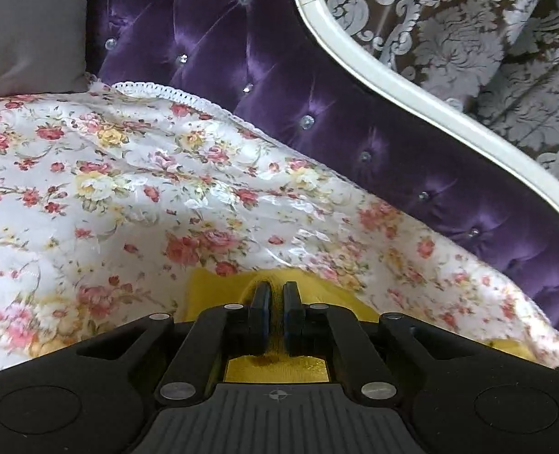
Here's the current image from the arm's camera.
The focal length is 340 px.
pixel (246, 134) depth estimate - 36.0 centimetres
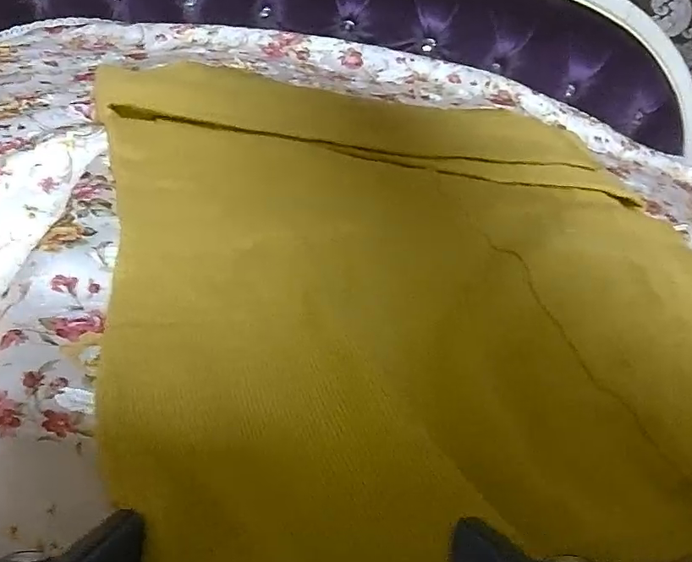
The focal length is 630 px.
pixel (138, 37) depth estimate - 60.6 centimetres
